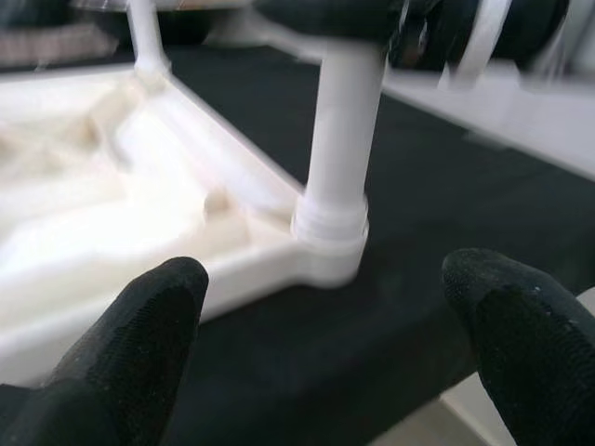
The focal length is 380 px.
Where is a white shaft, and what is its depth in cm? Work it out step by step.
Position in the image: (331, 214)
Endpoints: (313, 140), (370, 147)
Span in pixels = √((370 - 313)² + (147 - 140)²) = 57 px
Actual span ≈ 3.2 cm
Distance from the camera = focal length × actual span / span in pixels = 380 × 3.2 / 57 = 21.3 cm
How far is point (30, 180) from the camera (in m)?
0.312
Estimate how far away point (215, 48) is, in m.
0.849
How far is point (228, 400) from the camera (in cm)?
19.2
